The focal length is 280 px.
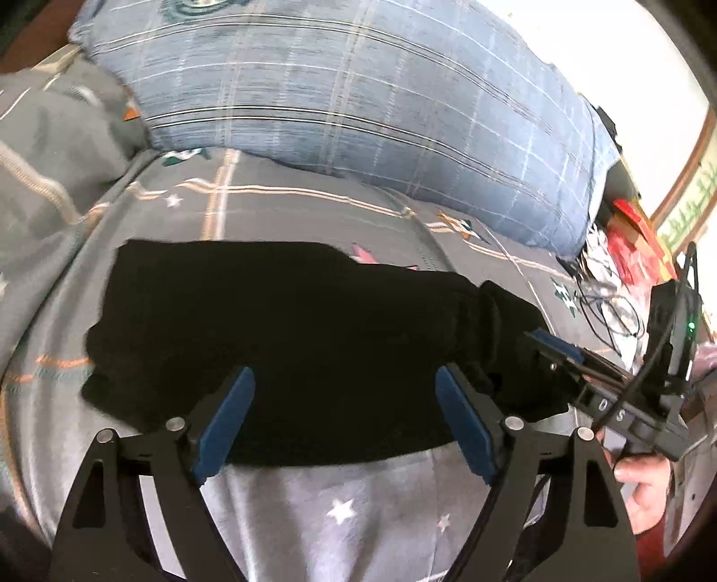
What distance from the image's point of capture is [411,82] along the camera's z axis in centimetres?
32.3

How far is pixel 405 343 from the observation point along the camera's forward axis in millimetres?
190

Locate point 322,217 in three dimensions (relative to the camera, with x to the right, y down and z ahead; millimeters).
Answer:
(-24, -80, 291)

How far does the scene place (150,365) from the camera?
124 mm

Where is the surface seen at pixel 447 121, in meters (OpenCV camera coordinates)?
(0.168, -0.281, 0.369)

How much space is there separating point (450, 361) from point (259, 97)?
1.269ft

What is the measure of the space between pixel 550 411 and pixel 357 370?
194 mm

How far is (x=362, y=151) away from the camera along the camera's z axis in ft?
1.253

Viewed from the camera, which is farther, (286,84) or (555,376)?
(286,84)

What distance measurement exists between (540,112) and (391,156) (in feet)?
1.218

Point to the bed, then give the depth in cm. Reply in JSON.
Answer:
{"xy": [350, 506], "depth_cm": 13.1}

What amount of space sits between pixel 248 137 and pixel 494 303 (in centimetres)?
36.6

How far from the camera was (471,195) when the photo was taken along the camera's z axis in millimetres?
466

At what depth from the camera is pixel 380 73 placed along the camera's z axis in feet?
1.015

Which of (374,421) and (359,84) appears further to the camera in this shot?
(359,84)

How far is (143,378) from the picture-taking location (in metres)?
0.118

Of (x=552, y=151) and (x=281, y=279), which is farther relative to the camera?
(x=552, y=151)

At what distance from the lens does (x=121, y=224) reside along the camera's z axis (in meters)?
0.192

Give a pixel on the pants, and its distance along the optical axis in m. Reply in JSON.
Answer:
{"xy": [287, 331], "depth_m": 0.171}
